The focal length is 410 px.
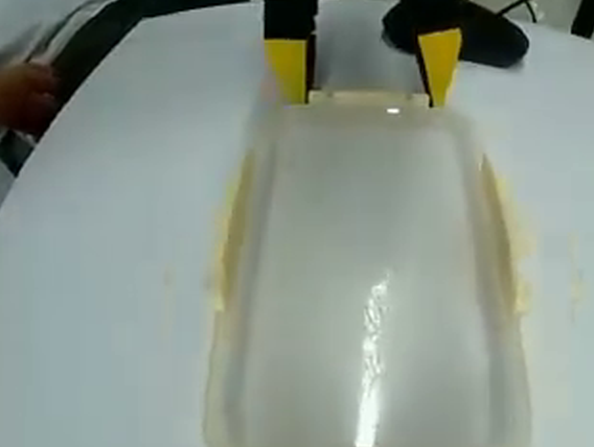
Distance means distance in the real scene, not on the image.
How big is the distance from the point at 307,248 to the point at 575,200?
0.447 feet

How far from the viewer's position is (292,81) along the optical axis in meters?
0.196

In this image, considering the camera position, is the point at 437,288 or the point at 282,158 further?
the point at 282,158

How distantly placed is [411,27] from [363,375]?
0.154 meters

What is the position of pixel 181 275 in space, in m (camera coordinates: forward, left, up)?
(0.168, 0.050, -0.021)

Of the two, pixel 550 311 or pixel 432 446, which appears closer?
pixel 432 446

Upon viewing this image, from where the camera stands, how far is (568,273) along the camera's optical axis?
0.476 ft

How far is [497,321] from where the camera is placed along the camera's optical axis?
0.134m

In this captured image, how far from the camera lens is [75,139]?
0.246 meters

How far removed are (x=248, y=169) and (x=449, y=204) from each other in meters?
0.095

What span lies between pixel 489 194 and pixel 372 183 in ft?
0.183

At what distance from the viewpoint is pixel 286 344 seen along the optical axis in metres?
0.142

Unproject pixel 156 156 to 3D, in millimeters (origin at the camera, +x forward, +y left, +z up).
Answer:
(217, 80, 40)

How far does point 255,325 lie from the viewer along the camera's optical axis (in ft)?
0.487

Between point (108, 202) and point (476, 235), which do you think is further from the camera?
point (108, 202)

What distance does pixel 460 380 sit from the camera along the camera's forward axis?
0.123 meters

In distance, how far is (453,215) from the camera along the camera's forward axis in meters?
0.167

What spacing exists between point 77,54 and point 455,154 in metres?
0.586

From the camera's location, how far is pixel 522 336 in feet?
0.431

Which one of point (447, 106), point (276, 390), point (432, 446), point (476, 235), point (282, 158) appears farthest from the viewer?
point (447, 106)

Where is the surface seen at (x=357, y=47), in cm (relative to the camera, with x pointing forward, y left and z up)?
(26.3, -3.8, 12.5)

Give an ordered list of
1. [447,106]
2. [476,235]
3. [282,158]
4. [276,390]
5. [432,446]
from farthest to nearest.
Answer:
[447,106] → [282,158] → [476,235] → [276,390] → [432,446]

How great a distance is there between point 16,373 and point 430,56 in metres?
0.246
